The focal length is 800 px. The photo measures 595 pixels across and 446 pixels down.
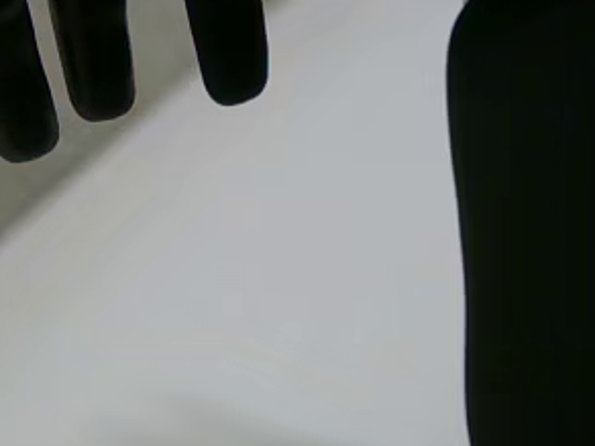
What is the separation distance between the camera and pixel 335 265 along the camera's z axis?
0.365m

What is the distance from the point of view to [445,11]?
21.87 inches

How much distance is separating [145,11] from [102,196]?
7.93 inches

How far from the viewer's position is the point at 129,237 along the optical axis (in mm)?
492

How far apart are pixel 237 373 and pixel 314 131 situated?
0.201 m

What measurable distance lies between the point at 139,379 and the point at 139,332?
37 millimetres

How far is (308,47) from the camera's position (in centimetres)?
62.9

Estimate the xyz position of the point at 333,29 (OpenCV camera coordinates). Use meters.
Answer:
(0.026, -0.147, 0.635)

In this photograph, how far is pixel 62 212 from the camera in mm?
581

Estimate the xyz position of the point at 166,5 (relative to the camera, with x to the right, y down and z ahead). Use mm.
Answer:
(-115, -188, 707)

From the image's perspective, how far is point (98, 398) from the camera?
362mm

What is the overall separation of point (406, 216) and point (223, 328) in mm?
98

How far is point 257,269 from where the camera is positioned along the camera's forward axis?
39.1cm

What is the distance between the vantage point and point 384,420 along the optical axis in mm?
285

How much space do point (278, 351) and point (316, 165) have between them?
0.146m

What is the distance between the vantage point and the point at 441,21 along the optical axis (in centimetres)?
54.2

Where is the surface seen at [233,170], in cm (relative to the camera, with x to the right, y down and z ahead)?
(-4.1, -3.2, 50.3)

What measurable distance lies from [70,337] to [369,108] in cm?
21.7
